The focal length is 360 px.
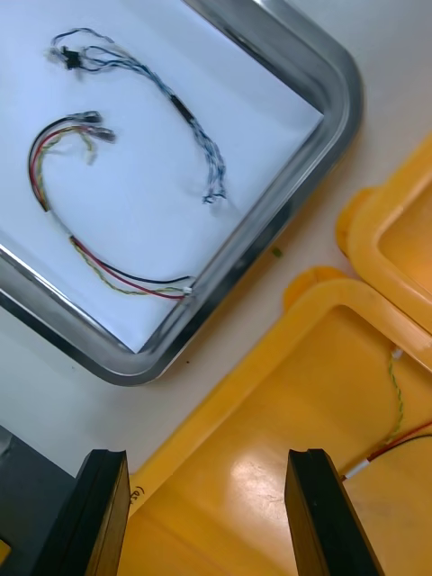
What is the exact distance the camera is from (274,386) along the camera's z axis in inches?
10.89

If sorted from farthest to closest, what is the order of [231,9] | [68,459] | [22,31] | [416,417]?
[68,459]
[416,417]
[22,31]
[231,9]

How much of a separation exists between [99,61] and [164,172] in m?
0.081

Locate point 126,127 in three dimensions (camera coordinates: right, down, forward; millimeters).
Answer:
(-55, -108, 238)

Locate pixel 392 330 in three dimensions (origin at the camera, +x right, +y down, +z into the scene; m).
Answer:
(0.098, 0.023, 0.187)

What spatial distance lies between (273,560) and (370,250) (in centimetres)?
30.7

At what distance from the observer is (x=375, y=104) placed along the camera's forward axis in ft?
0.716

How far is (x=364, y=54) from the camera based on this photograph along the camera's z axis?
212 millimetres

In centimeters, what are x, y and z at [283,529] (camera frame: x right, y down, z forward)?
(6.6, 21.5, 31.2)

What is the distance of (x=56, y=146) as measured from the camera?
247mm

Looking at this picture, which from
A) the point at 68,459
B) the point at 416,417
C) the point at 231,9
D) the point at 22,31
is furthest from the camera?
the point at 68,459

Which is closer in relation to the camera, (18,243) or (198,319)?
(198,319)

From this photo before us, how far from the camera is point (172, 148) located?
0.237 metres

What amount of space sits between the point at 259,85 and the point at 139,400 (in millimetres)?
253

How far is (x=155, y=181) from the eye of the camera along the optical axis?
0.245 m

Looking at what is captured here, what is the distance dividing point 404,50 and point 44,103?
23.1cm

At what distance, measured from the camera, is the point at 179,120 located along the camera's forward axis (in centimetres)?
23.2

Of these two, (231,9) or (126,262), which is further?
(126,262)

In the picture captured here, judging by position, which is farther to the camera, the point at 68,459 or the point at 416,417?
the point at 68,459

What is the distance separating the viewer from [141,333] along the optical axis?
27.7 cm

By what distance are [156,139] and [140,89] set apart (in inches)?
1.28

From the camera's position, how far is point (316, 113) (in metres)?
0.218

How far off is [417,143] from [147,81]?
0.176 meters
